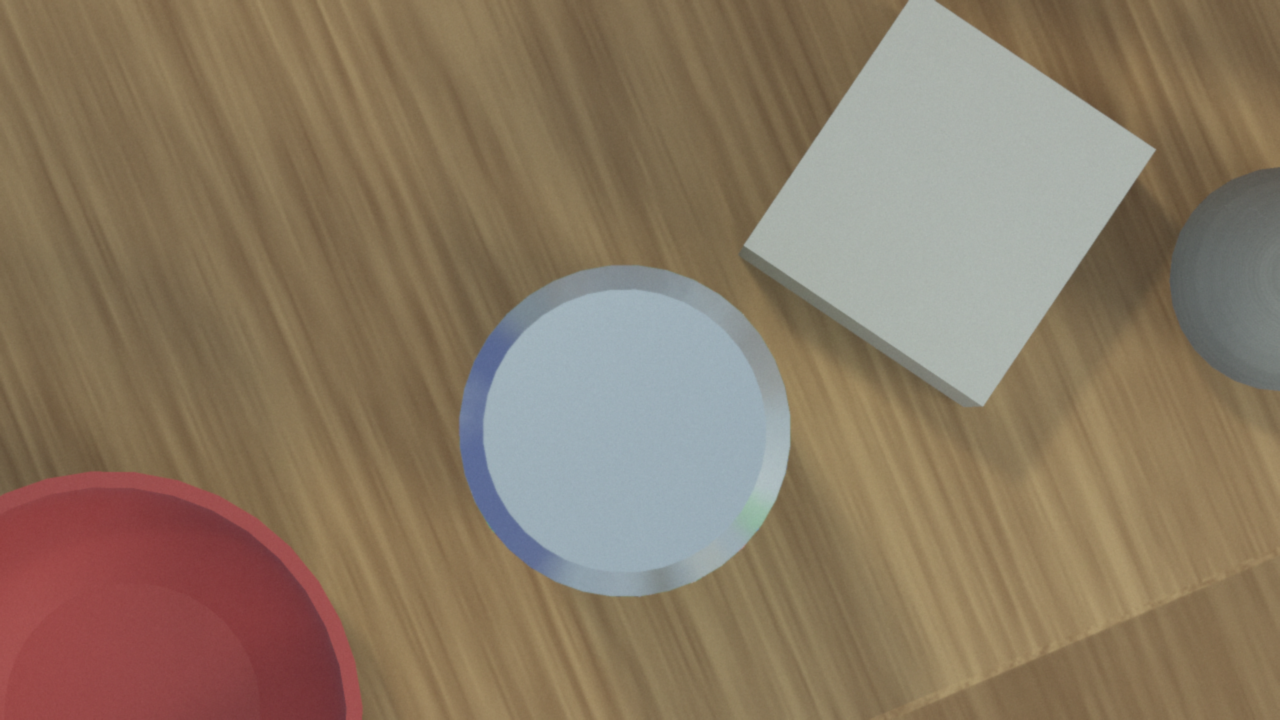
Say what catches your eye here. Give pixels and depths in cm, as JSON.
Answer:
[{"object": "can", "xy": [624, 430], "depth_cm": 55.7}]

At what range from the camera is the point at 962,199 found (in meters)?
0.65

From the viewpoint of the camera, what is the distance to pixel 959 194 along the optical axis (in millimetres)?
652

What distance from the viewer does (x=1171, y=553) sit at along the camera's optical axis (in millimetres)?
691

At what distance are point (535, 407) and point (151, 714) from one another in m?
0.16

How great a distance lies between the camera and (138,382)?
69.2 centimetres

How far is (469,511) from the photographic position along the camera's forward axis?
691 mm

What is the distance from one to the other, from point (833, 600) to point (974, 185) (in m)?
0.09

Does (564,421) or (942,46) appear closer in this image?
(564,421)

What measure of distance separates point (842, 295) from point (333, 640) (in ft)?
0.38

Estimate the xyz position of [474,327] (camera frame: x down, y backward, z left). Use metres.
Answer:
(-0.006, -0.692, 0.033)

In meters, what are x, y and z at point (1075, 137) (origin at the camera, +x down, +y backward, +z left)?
(-0.041, -0.652, -0.081)

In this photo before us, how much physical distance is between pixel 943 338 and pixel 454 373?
101mm

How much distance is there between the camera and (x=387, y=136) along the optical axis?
692mm

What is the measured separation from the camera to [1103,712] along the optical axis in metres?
1.35

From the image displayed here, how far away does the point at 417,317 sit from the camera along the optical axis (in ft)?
2.27
